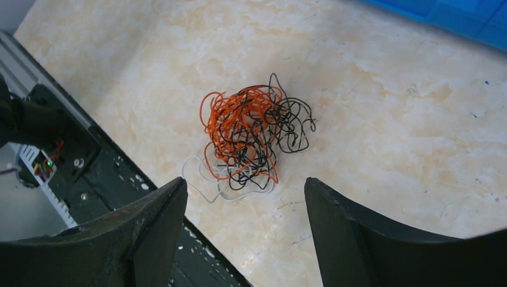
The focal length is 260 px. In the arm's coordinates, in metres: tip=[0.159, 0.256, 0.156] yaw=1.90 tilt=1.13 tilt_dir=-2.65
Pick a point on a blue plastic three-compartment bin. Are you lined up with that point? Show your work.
Blue plastic three-compartment bin: at (474, 18)
Spot straight below the gripper: (290, 193)
Offset right in the image ≈ 0.167 m
Offset up in the image ≈ 0.139 m
Image right, in the arm's axes = (cos(yaw), sin(yaw)) = (cos(1.90), sin(1.90)) = (-0.323, 0.946)
Image up, in the arm's axes = (-sin(yaw), cos(yaw)) = (-0.946, -0.323)
Move = offset right * image right + offset up * image up = 0.167 * (-0.323, 0.946) + 0.139 * (-0.946, -0.323) = (-0.185, 0.113) m
Goal = tip + move = (0.159, 0.256) + (-0.185, 0.113) = (-0.026, 0.369) m
Length of the move = sqrt((-0.185)^2 + 0.113^2) = 0.217 m
Lined up (within 0.02 m)? 0.217 >= 0.02, so no
